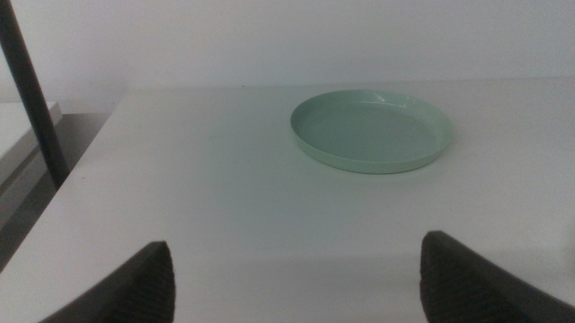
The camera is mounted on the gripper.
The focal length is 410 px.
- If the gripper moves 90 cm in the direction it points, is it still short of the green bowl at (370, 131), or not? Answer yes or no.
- no
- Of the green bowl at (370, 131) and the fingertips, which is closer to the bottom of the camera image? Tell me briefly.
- The fingertips are closer to the bottom edge than the green bowl at (370, 131).
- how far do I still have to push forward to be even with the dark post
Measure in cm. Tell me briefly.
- 27.0 cm ahead.
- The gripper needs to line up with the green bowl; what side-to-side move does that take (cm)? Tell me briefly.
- My estimate is 10.0 cm to the right.
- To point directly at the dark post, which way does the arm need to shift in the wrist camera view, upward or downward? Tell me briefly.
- Move the hand up.
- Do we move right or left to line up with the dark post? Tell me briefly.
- The dark post? left.
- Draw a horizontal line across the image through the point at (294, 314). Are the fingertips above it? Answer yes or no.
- Yes.
